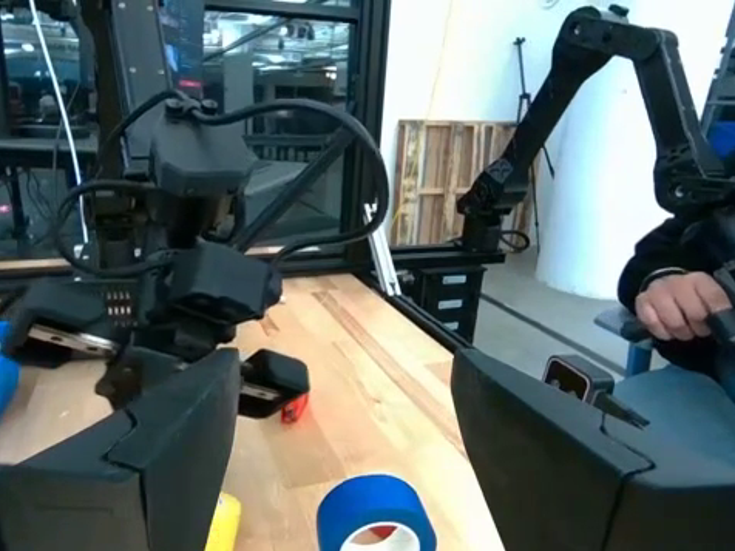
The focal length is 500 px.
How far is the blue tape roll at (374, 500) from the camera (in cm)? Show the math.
Actual size ≈ 6.0 cm
Edges: (317, 515), (426, 515)
Size in pixels = 426 − 317 = 109 px
Distance from the camera = focal length × actual size / size in pixels = 500 × 6.0 / 109 = 27.5 cm
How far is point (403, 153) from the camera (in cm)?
349.4
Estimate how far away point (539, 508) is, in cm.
7.4
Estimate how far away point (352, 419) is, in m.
0.430
